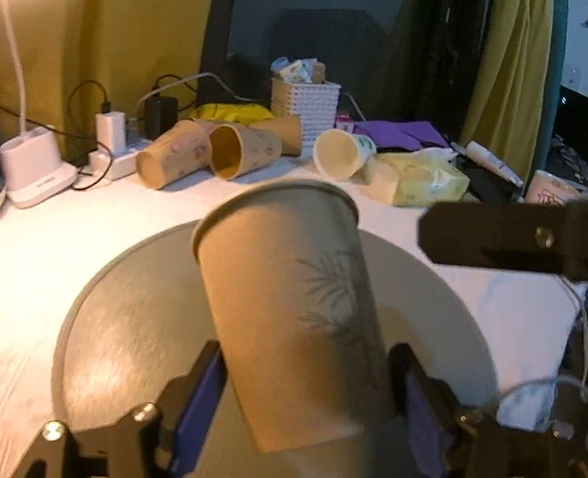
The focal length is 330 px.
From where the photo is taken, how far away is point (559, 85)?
2.713 ft

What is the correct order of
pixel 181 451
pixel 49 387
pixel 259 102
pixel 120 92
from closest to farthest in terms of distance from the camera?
pixel 181 451 → pixel 49 387 → pixel 120 92 → pixel 259 102

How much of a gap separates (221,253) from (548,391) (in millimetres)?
285

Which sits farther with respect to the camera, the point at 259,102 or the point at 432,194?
the point at 259,102

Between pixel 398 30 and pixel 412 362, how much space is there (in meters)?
1.188

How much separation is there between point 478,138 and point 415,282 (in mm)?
1006

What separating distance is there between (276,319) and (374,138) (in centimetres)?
53.7

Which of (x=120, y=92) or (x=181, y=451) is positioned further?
(x=120, y=92)

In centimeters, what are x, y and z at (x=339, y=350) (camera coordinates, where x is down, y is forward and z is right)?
(3.4, 9.7, 1.4)

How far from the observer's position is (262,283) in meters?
0.104

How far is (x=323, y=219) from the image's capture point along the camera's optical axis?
11.5cm

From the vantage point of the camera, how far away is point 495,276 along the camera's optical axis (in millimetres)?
330

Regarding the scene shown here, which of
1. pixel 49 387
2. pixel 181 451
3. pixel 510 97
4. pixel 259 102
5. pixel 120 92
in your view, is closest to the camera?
pixel 181 451

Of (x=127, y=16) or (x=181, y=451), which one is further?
(x=127, y=16)

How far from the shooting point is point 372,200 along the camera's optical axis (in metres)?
0.439

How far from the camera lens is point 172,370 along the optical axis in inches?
7.11

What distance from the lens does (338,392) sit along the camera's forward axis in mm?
92

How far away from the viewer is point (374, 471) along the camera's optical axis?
0.141 m

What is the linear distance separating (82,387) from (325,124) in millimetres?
549

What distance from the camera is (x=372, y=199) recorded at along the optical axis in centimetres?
44.3

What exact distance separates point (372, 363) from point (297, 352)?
26mm

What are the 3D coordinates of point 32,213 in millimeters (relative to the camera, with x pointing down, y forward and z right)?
(-40, 309, -320)

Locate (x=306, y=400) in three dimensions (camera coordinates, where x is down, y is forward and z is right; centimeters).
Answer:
(4.9, 9.2, 0.4)
